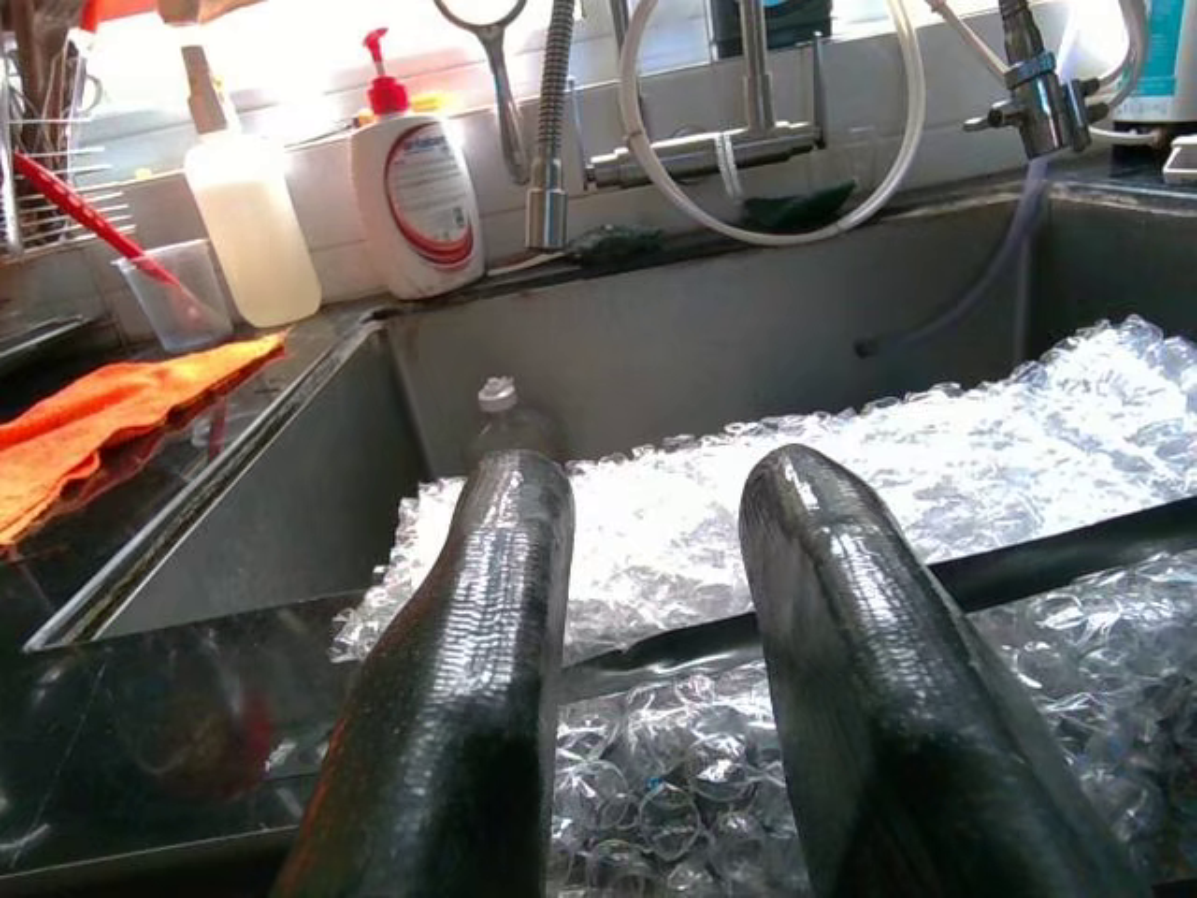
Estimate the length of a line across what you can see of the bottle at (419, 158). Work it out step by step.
Physical size ≈ 8.2 cm
Endpoints: (352, 175), (459, 149)
Apparent size = √((459 − 352)² + (175 − 149)²) = 110 px
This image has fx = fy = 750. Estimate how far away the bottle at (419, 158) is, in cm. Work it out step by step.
Distance = focal length × physical size ÷ apparent size = 750 × 8.2 ÷ 110 = 55.9 cm
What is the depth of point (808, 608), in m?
0.073
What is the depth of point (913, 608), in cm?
6.4
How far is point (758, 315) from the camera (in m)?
0.593
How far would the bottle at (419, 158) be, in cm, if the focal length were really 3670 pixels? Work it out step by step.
Distance = focal length × physical size ÷ apparent size = 3670 × 8.2 ÷ 110 = 273.6 cm
